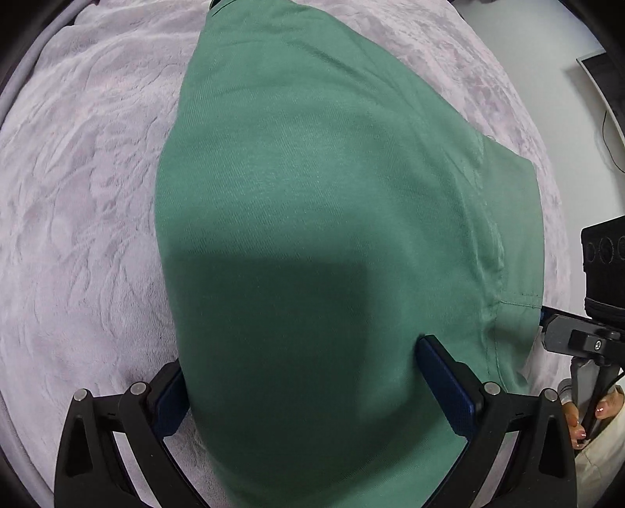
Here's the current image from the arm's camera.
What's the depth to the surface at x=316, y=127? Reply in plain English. I'd say 83 millimeters.
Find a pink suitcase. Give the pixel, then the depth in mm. There isn't a pink suitcase in this view.
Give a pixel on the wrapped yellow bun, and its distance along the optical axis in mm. I can't find the wrapped yellow bun in this picture.
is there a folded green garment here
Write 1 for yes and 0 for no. 1
